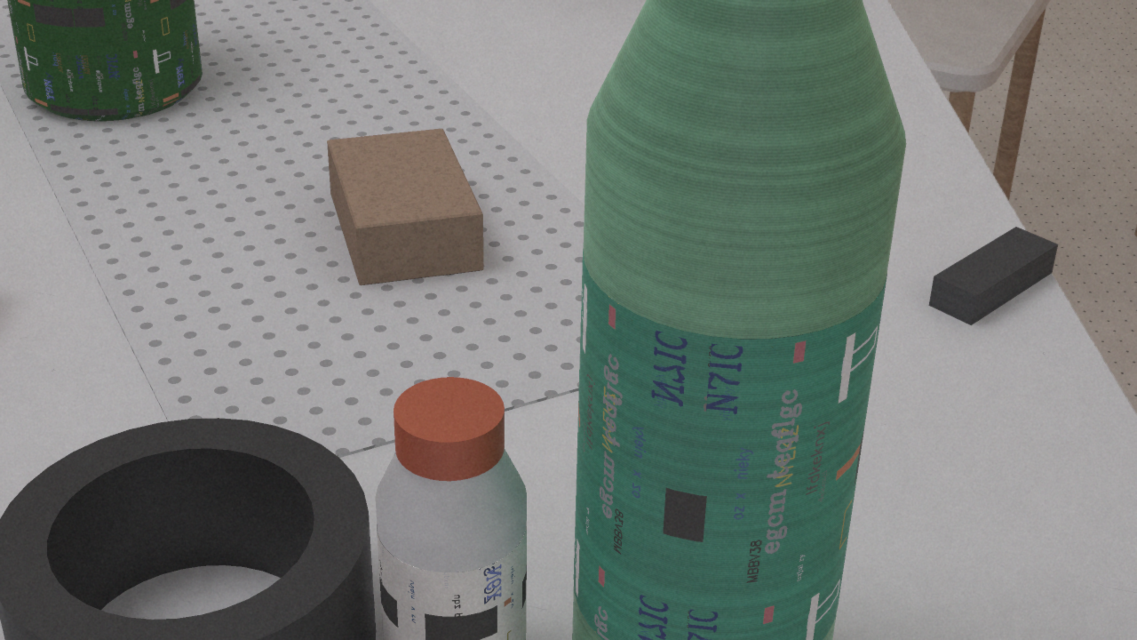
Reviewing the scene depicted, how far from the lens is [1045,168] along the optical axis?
8.450ft

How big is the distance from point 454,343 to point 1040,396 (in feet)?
0.747

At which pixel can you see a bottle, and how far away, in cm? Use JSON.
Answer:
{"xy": [451, 519], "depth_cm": 43.2}

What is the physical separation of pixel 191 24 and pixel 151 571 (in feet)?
1.212

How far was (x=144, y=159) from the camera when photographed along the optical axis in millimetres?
761

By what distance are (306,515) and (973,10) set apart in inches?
62.52

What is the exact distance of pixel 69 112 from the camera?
0.787m

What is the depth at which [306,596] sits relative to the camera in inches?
17.49

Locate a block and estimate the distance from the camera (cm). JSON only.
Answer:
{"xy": [992, 275], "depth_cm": 66.2}

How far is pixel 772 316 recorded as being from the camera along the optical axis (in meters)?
0.369

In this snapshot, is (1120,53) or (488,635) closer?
(488,635)

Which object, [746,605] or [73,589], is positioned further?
[73,589]

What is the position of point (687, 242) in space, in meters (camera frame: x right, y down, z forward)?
(0.027, -0.018, 0.361)

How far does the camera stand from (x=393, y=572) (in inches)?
17.60

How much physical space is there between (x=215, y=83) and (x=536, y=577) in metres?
0.412

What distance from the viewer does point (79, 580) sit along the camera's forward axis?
49.1 centimetres

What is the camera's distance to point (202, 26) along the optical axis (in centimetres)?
89.8

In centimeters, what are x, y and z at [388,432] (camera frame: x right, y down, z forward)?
(-6.6, 4.1, 58.5)

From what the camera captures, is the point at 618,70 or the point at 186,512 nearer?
the point at 618,70
